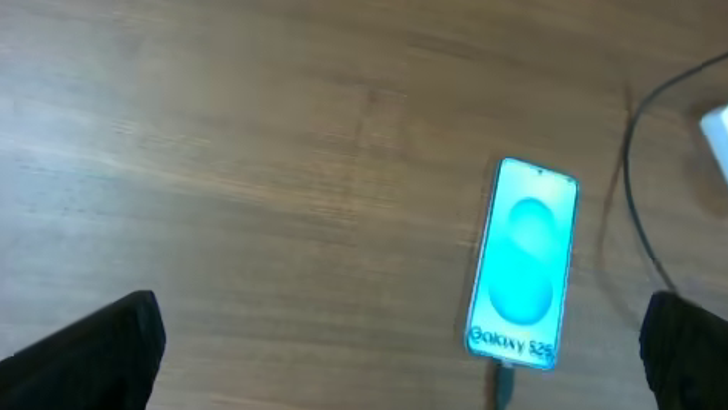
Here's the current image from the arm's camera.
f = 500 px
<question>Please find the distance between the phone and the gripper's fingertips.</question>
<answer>29.4 cm</answer>
